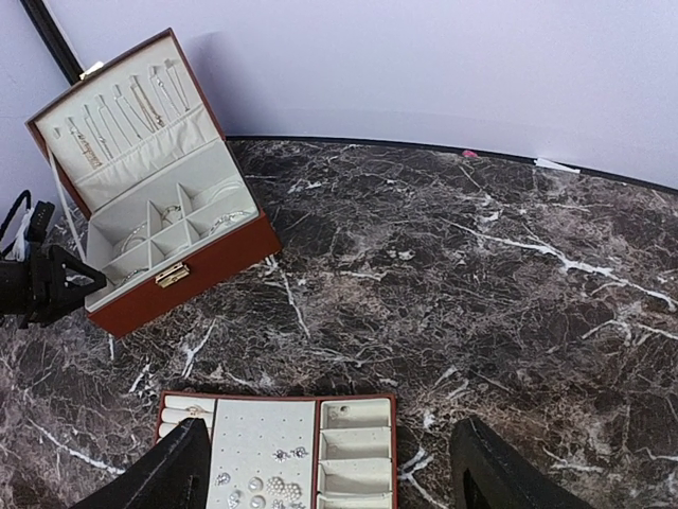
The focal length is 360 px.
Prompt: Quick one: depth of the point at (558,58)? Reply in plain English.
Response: The camera sees the point at (558,58) at a depth of 0.307 m.

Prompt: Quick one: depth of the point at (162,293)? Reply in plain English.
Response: The camera sees the point at (162,293) at a depth of 0.363 m.

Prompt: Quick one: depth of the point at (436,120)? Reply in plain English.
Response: The camera sees the point at (436,120) at a depth of 0.443 m.

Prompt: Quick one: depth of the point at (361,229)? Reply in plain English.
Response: The camera sees the point at (361,229) at a depth of 0.394 m.

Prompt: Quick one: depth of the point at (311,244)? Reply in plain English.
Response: The camera sees the point at (311,244) at a depth of 0.398 m.

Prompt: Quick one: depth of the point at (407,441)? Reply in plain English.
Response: The camera sees the point at (407,441) at a depth of 0.258 m.

